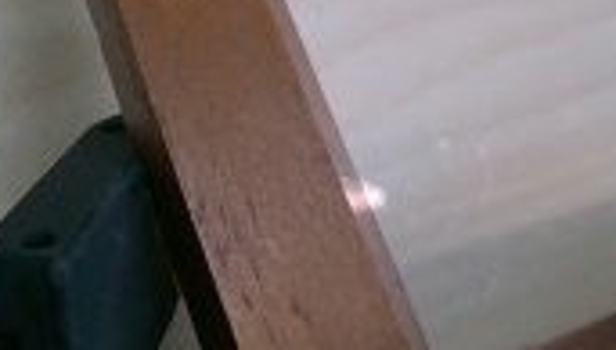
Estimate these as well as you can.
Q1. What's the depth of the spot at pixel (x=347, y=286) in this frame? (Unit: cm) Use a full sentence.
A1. The z-distance from the camera to the spot at pixel (x=347, y=286) is 7.0 cm.

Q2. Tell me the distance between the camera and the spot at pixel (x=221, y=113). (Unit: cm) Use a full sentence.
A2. As far as I can tell, the spot at pixel (x=221, y=113) is 7.3 cm from the camera.

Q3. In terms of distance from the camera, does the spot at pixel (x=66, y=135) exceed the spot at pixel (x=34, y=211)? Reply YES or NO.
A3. YES

